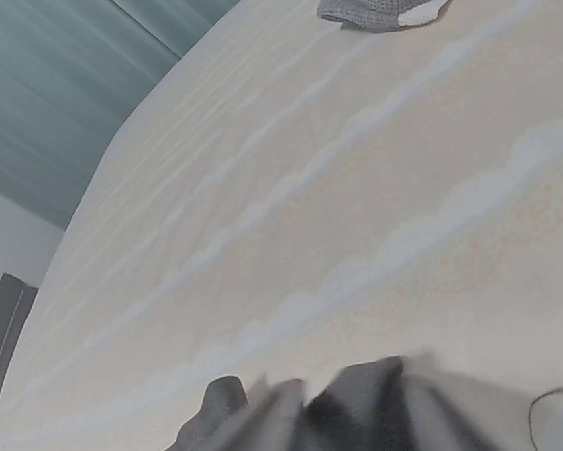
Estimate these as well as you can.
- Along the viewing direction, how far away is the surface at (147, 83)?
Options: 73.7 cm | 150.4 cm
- 150.4 cm
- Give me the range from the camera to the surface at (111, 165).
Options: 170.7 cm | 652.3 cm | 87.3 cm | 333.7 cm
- 87.3 cm
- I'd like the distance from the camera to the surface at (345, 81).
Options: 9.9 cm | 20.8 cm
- 20.8 cm
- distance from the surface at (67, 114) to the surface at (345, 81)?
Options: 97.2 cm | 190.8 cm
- 190.8 cm
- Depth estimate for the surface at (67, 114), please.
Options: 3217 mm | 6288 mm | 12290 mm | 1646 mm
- 1646 mm
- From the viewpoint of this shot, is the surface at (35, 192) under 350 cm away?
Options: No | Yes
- Yes
